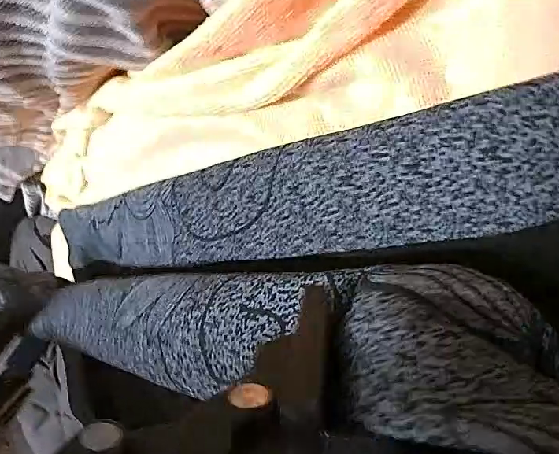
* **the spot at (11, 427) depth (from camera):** 34.7 centimetres
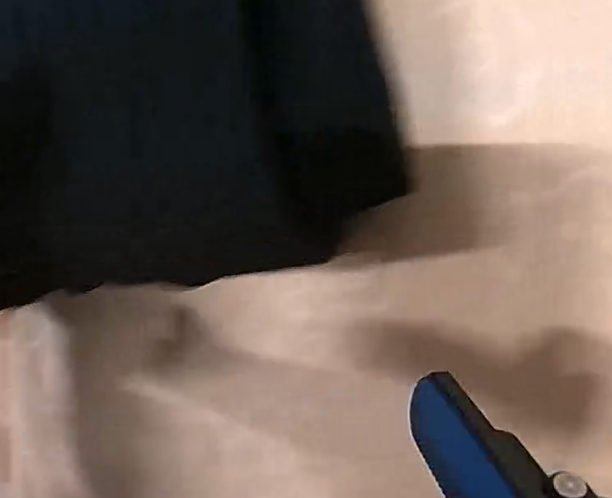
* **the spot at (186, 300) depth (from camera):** 20.3 centimetres
